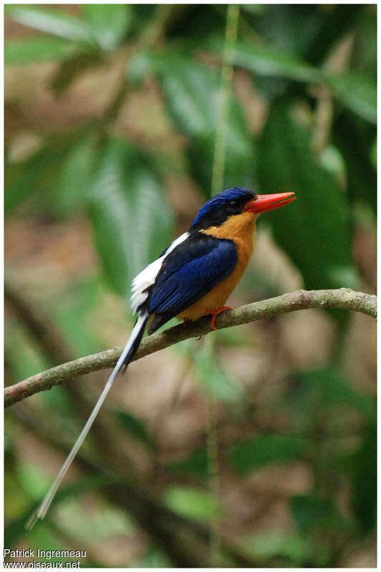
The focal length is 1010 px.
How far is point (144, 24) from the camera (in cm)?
107.1
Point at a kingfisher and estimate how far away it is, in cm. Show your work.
Location: (186, 281)
Endpoints: (26, 527), (252, 192)
Size in pixels = √((252 - 26)² + (527 - 192)²) = 404 px
Real size ≈ 30.0 cm
Distance = focal length × real size / size in pixels = 1010 × 30.0 / 404 = 75.0 cm
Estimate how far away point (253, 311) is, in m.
0.680
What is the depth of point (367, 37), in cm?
107.7
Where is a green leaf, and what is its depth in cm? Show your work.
Location: (309, 208)
Endpoints: (272, 106), (335, 287)
Size in pixels = √((335 - 272)² + (287 - 106)²) = 192 px
Real size ≈ 16.3 cm
Distance = focal length × real size / size in pixels = 1010 × 16.3 / 192 = 85.7 cm
